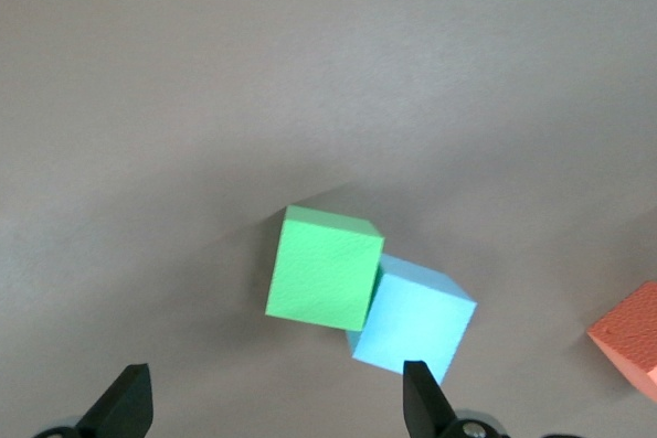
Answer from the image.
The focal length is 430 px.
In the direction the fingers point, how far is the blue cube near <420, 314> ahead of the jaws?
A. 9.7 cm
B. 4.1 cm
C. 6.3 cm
A
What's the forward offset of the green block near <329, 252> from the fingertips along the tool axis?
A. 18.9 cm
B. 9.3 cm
B
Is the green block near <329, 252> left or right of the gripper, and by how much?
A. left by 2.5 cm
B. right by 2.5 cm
B
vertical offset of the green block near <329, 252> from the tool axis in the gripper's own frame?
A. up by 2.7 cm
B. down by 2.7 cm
A
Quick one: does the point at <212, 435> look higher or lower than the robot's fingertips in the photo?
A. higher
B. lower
B
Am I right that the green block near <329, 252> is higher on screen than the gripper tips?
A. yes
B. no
A
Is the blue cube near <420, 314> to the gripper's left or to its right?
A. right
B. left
A
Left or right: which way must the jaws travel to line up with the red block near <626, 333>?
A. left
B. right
B
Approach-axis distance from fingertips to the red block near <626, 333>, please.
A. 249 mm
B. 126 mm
B
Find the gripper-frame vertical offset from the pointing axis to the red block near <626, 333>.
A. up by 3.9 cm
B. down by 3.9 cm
B
